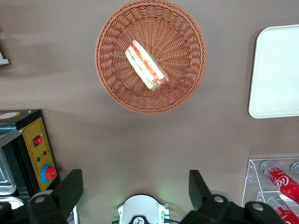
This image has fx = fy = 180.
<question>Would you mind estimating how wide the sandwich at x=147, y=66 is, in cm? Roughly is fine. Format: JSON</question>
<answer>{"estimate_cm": 5}</answer>
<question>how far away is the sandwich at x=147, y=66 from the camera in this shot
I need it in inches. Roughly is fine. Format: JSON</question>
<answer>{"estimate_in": 17}</answer>
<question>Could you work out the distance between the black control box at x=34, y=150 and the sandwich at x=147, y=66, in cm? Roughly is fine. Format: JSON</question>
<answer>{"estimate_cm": 42}</answer>
